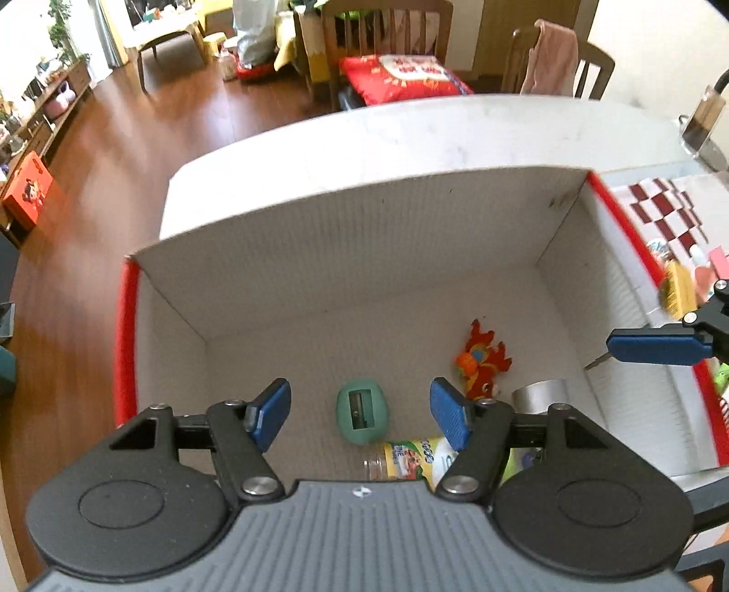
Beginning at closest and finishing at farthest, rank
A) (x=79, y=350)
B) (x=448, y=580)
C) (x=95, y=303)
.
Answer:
(x=448, y=580) → (x=79, y=350) → (x=95, y=303)

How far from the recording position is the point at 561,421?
8.1 cm

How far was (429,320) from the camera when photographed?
23.7 cm

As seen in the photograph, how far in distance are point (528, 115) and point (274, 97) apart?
71.27 inches

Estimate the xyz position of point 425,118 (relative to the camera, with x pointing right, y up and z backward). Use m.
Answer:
(0.078, 0.223, -0.361)

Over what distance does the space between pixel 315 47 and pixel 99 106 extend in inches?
92.30

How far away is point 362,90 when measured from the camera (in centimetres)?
82.5

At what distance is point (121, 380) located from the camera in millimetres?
113

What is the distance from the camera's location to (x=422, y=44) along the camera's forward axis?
1.235m

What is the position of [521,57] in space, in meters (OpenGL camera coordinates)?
(0.436, 0.671, -0.667)

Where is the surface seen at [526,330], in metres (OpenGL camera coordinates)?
(0.123, -0.019, -0.232)

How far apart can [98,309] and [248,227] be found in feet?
4.432

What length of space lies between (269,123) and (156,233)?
829 millimetres

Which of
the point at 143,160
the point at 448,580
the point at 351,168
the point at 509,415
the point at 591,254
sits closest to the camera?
the point at 448,580

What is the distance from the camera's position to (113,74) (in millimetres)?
2413

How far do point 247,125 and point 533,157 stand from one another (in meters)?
1.696

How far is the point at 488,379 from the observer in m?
0.208

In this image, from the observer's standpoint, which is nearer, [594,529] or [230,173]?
[594,529]

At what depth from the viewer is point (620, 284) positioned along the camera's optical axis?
0.547 ft

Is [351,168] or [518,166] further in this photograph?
[351,168]

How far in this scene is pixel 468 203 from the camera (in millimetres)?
181

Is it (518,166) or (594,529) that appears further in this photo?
(518,166)

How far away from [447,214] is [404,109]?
264mm
